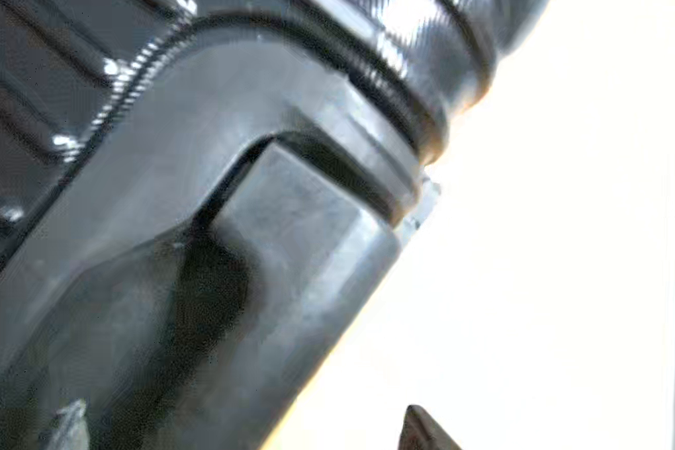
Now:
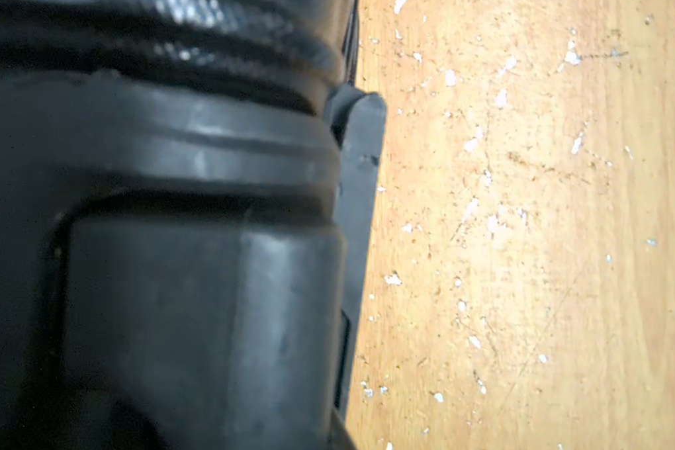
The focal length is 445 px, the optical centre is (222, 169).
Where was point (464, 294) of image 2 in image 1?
[479, 297]
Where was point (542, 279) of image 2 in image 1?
[547, 294]
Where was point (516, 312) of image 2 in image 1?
[522, 319]
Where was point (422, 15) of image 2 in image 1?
hidden
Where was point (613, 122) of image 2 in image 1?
[614, 170]
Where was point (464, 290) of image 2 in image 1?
[479, 294]
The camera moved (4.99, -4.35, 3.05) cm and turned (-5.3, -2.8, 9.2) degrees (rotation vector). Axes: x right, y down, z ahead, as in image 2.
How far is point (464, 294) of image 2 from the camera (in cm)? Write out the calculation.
Same point in image 1: (479, 297)
Lens distortion: small, but non-square pixels can throw off triangulation
Estimated depth ~ 25.0 cm
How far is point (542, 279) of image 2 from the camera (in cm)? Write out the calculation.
Same point in image 1: (547, 294)
Lens distortion: small, but non-square pixels can throw off triangulation
Estimated depth ~ 24.6 cm
